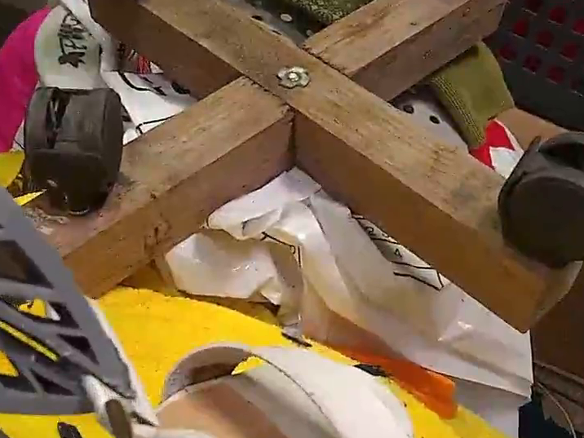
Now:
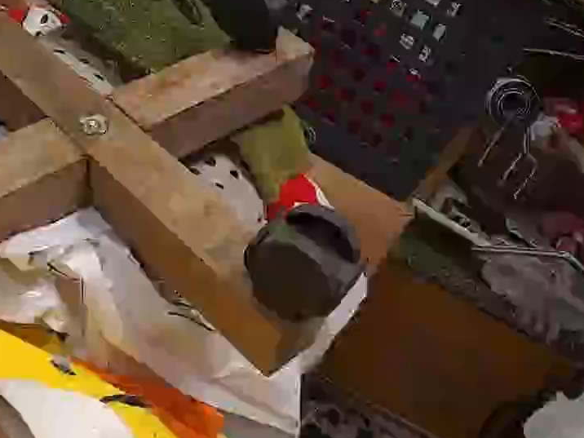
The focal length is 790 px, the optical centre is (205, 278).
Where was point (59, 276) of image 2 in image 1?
[274, 245]
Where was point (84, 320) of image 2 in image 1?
[301, 289]
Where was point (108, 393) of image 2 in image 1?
[352, 363]
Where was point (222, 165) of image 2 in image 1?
[420, 111]
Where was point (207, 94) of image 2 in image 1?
[407, 33]
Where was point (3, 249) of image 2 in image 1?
[215, 220]
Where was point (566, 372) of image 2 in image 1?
out of view
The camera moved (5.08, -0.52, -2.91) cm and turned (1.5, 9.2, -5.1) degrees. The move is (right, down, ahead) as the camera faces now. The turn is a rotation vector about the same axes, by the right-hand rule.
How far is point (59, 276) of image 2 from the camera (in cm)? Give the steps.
In image 1: (274, 245)
Lens distortion: small
Without the rotation = (274, 245) rotated by (-1.5, -9.2, 5.1) degrees = (149, 266)
Parallax in x = 149 − 59 = 90 px
Pixels from centre = 149 − 205 = -56 px
Depth = (focal length × move right − pixels from centre × move ahead) ÷ parallax = (790 × 5.08 − (-56) × (-2.91)) ÷ 90 = (4013.2 − 162.96) ÷ 90 = 3850.24 ÷ 90 = 42.8 cm
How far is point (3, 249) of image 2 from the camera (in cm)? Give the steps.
In image 1: (215, 220)
Lens distortion: small
Without the rotation = (215, 220) rotated by (-1.5, -9.2, 5.1) degrees = (92, 236)
Parallax in x = 92 − 3 = 89 px
Pixels from centre = 92 − 205 = -113 px
Depth = (focal length × move right − pixels from centre × move ahead) ÷ parallax = (790 × 5.08 − (-113) × (-2.91)) ÷ 89 = (4013.2 − 328.83) ÷ 89 = 3684.37 ÷ 89 = 41.4 cm
